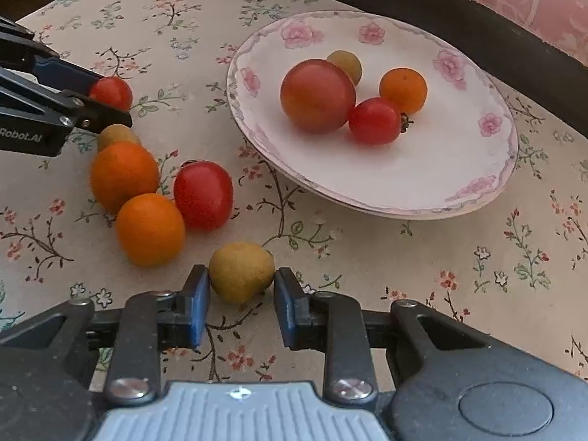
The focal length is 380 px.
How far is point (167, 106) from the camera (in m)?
0.25
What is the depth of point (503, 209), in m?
0.19
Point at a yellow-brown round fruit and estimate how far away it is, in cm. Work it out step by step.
Pixel: (240, 269)
Opposite edges: (224, 246), (257, 293)
Size in the image = √((257 − 224)² + (293 − 246)²) = 57 px
Real size ≈ 2.2 cm
Distance = focal length × real size ÷ size in the image = 380 × 2.2 ÷ 57 = 14.7 cm
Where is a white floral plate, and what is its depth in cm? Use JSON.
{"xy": [452, 161], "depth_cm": 20.4}
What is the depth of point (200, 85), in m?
0.26
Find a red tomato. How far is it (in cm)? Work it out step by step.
Pixel: (203, 186)
Opposite edges: (203, 161), (203, 230)
Size in the image = 230 − 161 = 69 px
Real size ≈ 3.4 cm
Distance = focal length × real size ÷ size in the image = 380 × 3.4 ÷ 69 = 18.7 cm
